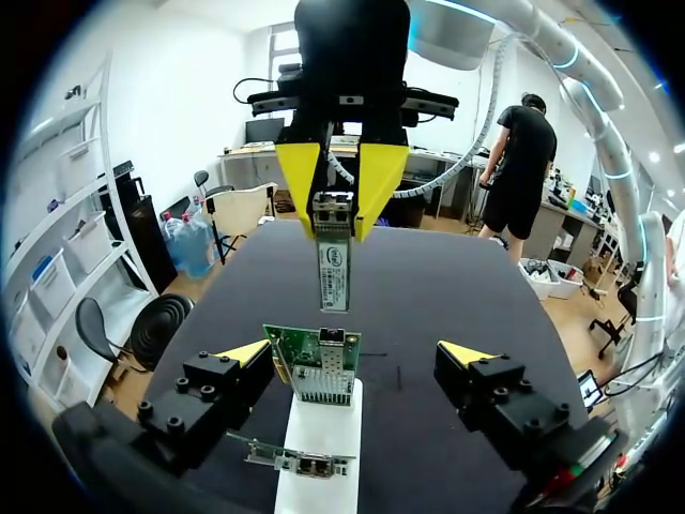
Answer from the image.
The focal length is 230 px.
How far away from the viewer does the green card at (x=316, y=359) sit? Approximately 15.6 centimetres
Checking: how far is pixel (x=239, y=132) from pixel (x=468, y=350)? Approximately 337.4 centimetres
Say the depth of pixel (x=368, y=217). Approximately 11.8 centimetres
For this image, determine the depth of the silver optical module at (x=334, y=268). Approximately 12.5 centimetres
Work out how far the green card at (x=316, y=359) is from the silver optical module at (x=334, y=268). Approximately 7.7 centimetres
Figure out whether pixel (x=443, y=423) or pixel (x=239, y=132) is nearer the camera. Pixel (x=443, y=423)
